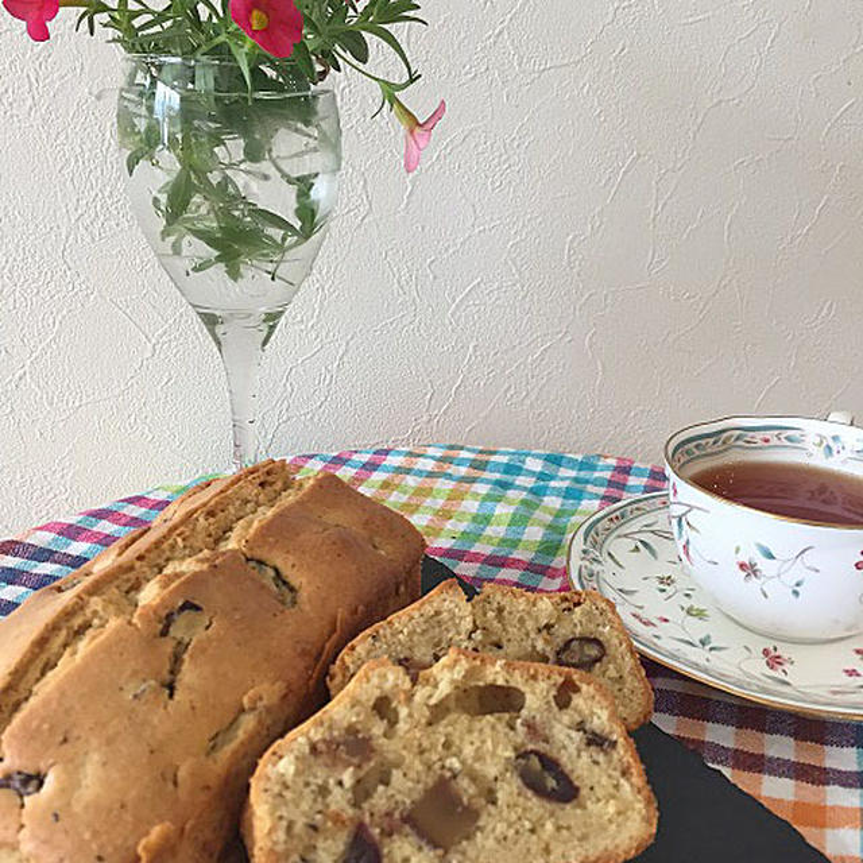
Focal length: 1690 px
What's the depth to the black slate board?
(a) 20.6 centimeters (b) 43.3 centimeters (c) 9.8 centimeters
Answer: b
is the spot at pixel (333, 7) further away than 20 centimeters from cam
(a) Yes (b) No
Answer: a
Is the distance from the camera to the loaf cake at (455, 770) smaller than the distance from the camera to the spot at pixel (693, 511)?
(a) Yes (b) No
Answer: a
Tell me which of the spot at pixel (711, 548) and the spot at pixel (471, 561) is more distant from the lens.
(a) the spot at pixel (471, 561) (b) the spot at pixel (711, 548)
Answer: a
